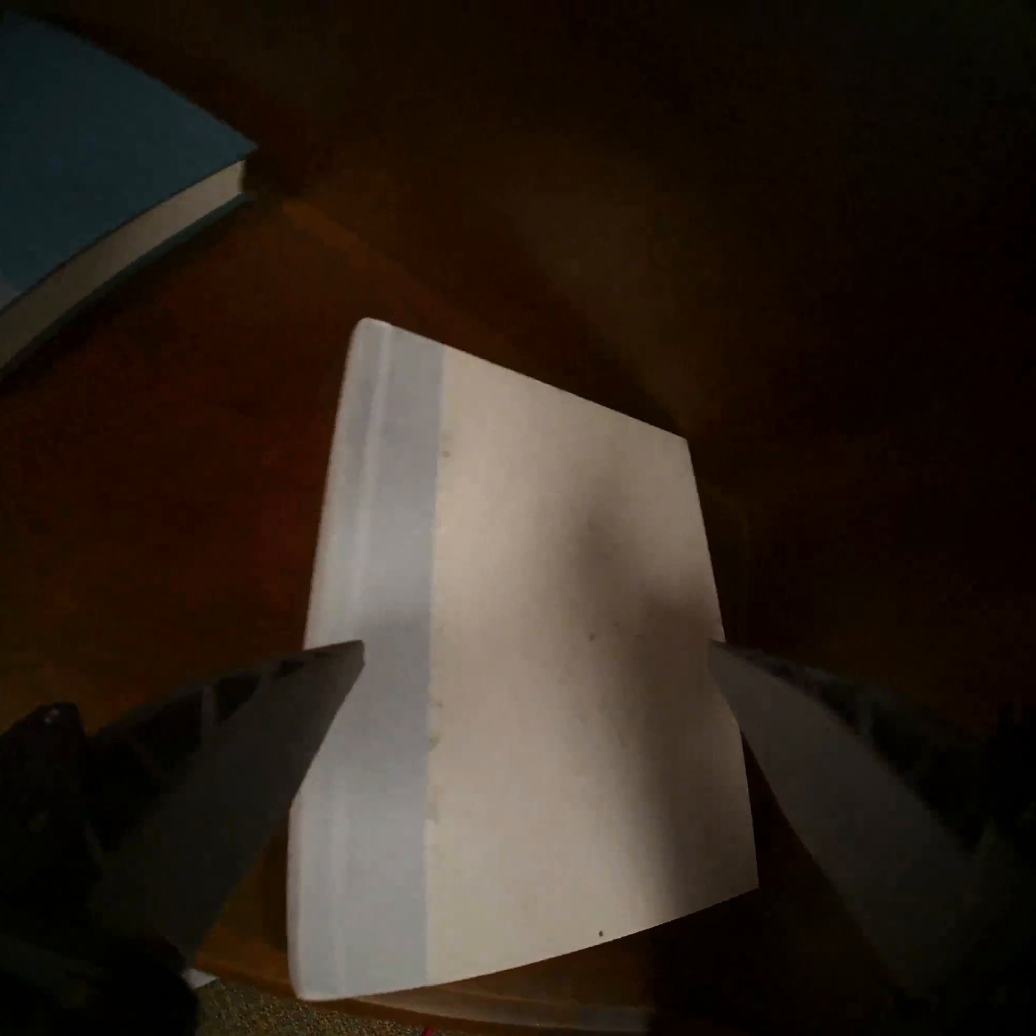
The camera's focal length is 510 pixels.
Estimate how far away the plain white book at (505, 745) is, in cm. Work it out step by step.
Real span ≈ 24.0 cm
Endpoints: (462, 352), (530, 963)
Span in the image = √((530 - 462)² + (963 - 352)²) = 615 px
Depth = focal length · real span / span in the image = 510 · 24.0 / 615 = 19.9 cm
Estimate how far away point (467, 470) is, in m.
0.208
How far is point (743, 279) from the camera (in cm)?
22.4
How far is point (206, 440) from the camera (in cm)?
17.5
